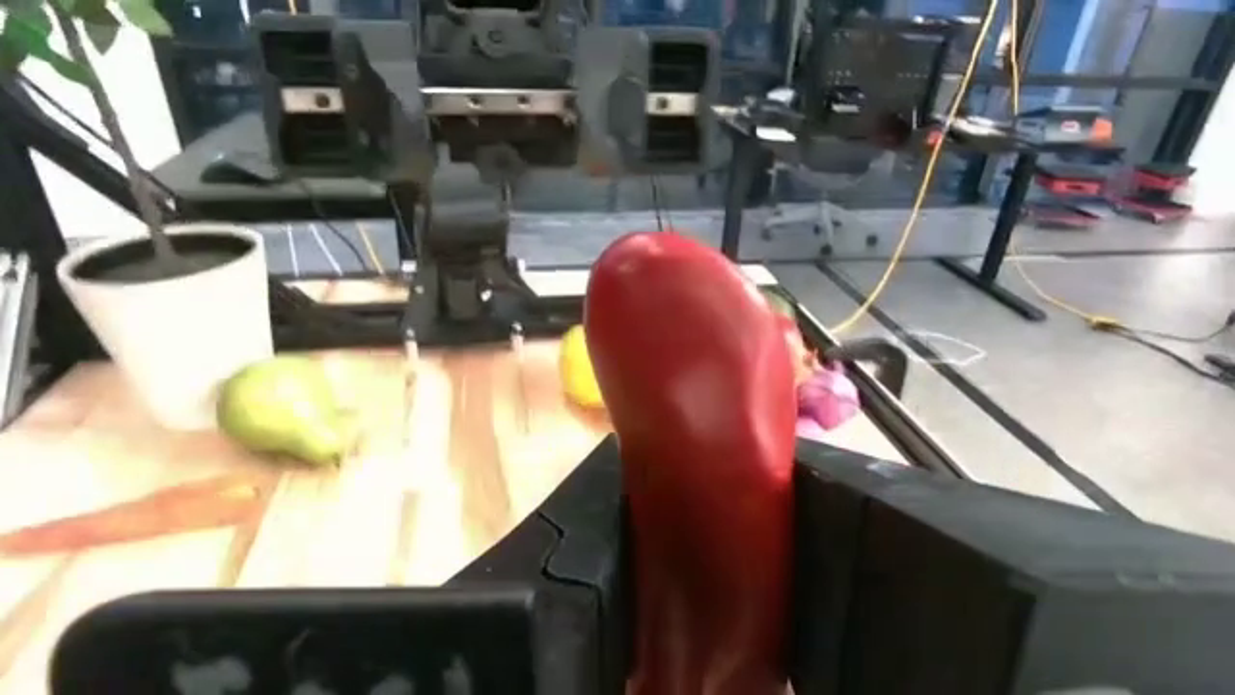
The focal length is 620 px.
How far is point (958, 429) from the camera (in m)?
2.14
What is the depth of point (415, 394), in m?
0.57
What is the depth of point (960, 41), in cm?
230.0
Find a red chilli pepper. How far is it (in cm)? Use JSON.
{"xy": [693, 408], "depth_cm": 7.6}
